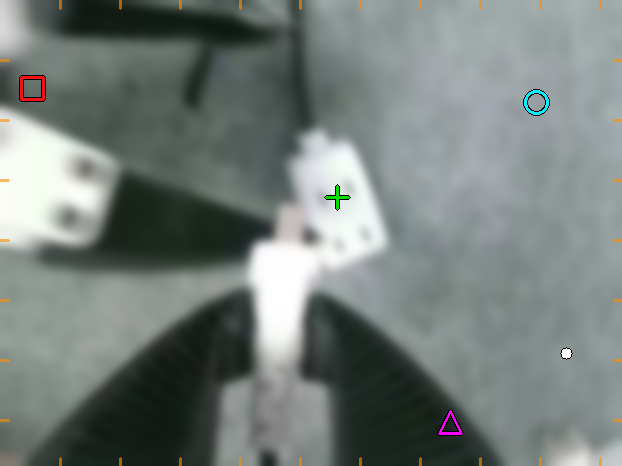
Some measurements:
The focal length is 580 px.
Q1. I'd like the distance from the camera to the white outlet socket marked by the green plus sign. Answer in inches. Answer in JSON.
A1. {"answer_in": 9.3}

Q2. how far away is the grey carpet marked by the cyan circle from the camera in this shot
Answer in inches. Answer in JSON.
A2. {"answer_in": 10.1}

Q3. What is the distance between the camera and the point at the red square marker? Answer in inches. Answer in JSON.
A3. {"answer_in": 9.0}

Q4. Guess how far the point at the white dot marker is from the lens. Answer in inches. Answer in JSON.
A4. {"answer_in": 11.4}

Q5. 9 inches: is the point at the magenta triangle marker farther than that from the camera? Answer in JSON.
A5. {"answer": false}

